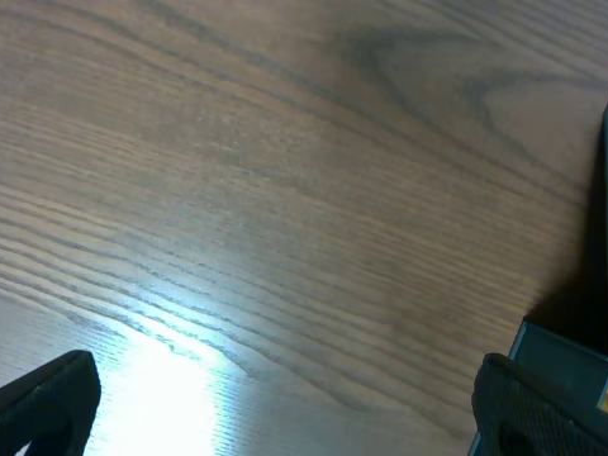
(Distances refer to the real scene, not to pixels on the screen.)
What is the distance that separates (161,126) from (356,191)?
14.8 cm

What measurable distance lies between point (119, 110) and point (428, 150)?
0.225 meters

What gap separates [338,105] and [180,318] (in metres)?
0.193

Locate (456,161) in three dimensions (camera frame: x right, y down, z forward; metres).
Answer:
(0.112, -0.049, 0.308)

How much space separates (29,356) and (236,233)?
179 mm

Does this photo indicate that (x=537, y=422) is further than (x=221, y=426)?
No

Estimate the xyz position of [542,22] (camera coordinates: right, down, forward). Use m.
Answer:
(0.174, -0.150, 0.307)

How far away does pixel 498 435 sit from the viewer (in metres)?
0.087

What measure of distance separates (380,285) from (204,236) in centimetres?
13.5

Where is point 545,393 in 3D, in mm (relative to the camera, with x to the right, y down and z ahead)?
(43, 29, 74)

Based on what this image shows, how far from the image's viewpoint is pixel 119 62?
28.4 cm

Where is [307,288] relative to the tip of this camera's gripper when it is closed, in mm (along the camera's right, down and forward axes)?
(8, 11, 210)

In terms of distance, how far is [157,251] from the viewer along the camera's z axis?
0.295 metres

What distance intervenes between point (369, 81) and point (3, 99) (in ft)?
0.858

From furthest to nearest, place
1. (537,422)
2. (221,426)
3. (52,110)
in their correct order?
(221,426), (52,110), (537,422)

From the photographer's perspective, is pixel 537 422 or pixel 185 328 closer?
pixel 537 422

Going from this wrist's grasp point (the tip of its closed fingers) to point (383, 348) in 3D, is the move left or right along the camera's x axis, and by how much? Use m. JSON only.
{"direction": "right", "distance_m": 0.065}

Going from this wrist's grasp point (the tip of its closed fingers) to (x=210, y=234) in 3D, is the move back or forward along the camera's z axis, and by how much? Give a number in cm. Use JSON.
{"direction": "forward", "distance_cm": 20.2}

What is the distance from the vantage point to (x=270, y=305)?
303 millimetres

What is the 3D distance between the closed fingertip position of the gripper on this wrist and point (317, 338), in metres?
0.219

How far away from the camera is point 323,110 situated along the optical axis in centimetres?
29.8

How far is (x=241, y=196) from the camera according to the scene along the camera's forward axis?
29.7 centimetres

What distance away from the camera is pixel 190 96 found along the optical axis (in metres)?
0.290

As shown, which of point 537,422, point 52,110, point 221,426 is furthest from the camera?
point 221,426

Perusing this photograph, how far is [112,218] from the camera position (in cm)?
29.1

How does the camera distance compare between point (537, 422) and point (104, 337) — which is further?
point (104, 337)

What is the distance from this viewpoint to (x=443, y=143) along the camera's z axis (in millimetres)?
306
